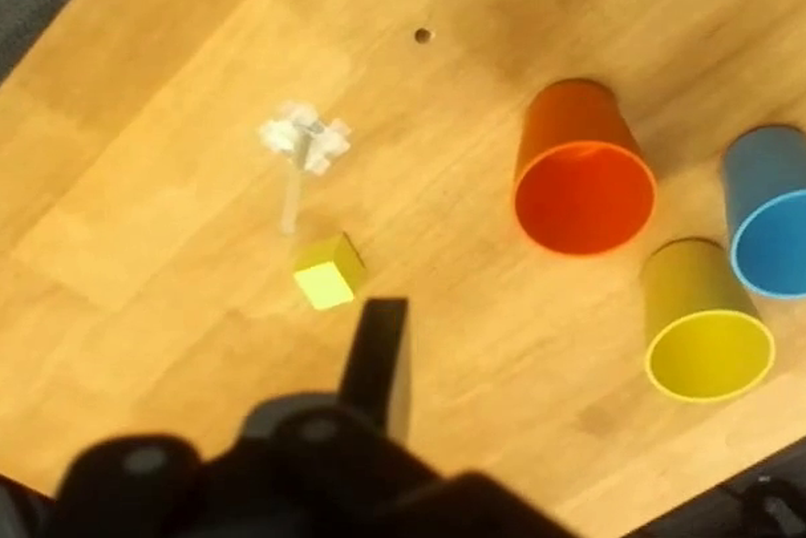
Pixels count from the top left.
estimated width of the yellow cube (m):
0.04
